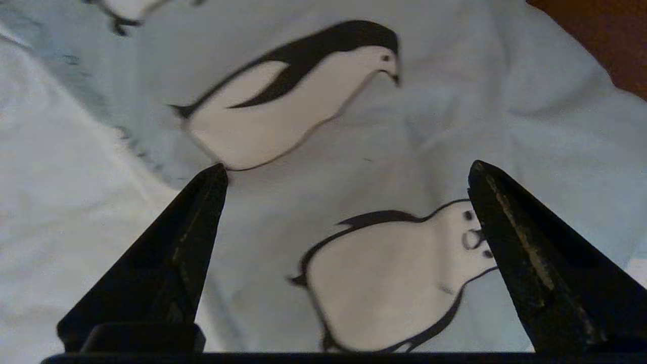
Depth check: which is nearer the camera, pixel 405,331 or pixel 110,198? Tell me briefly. Pixel 405,331 is in front.
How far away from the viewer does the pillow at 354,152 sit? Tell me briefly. Around 6.8 inches.
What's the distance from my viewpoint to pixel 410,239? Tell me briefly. About 6.7 inches.
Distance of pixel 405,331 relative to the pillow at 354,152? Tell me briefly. Roughly 3.8 inches.
